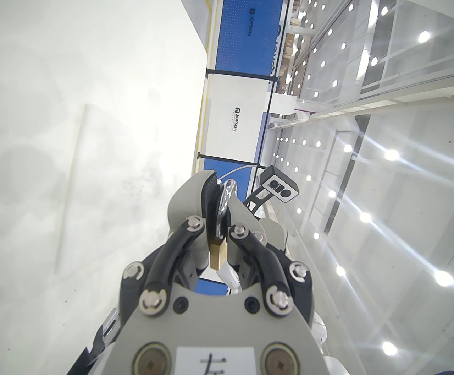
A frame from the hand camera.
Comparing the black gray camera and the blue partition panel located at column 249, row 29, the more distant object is the blue partition panel.
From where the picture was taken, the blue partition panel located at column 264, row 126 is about 288.1 centimeters away.
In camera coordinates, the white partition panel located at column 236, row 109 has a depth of 286.5 centimeters.
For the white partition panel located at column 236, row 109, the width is 91.0 centimeters.
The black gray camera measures 3.9 centimeters across.
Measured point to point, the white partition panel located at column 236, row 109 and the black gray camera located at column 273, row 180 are 290.5 centimeters apart.
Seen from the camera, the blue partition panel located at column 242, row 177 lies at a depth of 322.5 centimeters.
